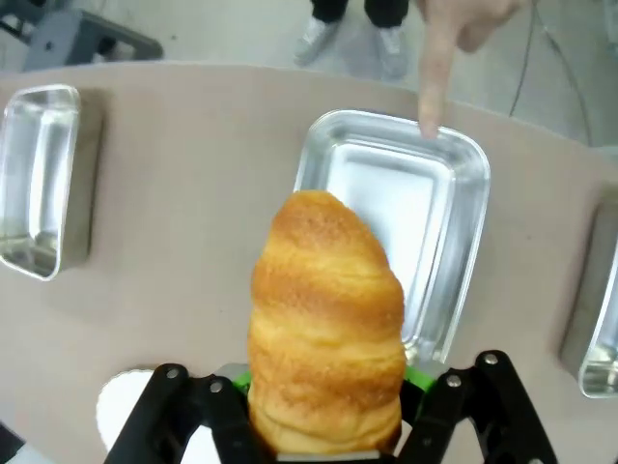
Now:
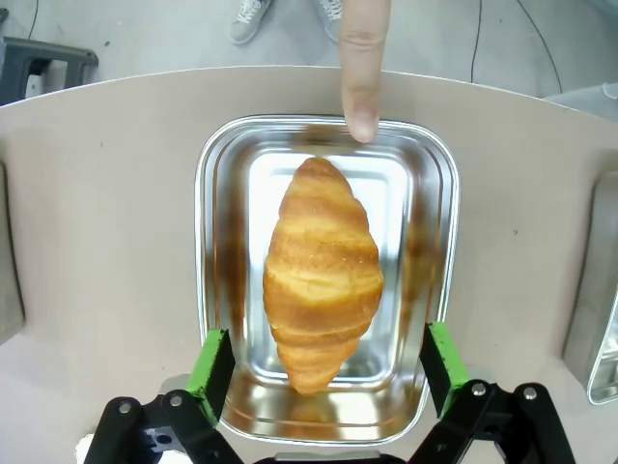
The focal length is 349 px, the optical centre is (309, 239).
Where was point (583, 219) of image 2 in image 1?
[585, 238]
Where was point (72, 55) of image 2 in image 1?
[139, 42]
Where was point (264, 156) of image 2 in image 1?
[345, 144]
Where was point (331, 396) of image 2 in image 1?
hidden
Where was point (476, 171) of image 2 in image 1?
[502, 184]
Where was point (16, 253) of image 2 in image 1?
[97, 192]
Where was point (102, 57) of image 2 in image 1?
[168, 49]
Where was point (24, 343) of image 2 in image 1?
[79, 276]
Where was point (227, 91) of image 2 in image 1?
[322, 91]
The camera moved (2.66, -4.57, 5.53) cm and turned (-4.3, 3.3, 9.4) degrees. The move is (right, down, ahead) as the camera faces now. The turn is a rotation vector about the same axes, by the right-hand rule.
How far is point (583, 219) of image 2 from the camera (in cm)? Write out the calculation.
Match in image 1: (585, 238)
Lens distortion: too large to triangulate
Estimated depth ≈ 20.7 cm
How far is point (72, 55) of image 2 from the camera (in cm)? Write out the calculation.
Match in image 1: (139, 42)
Lens distortion: too large to triangulate
Estimated depth ≈ 94.4 cm
